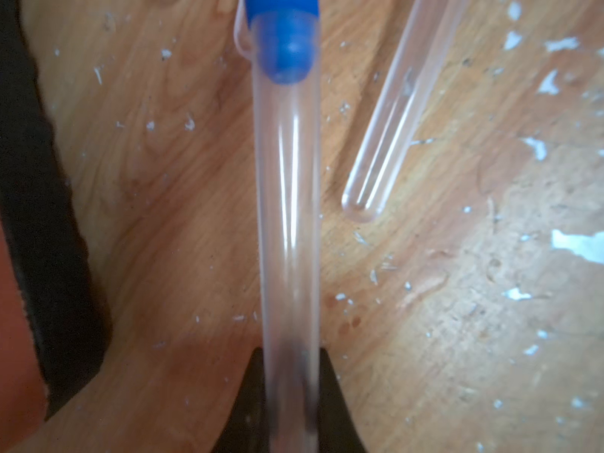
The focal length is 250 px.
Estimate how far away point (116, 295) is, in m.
0.112
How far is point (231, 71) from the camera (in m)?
0.096
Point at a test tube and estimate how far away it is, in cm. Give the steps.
Position in the image: (434, 17)
Edges: (379, 98), (421, 114)
Span in pixels = √((421 − 379)² + (114 − 98)²) = 45 px
Physical span ≈ 1.5 cm
Distance from the camera = focal length × physical span / span in pixels = 250 × 1.5 / 45 = 8.3 cm
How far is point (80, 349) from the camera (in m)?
0.098
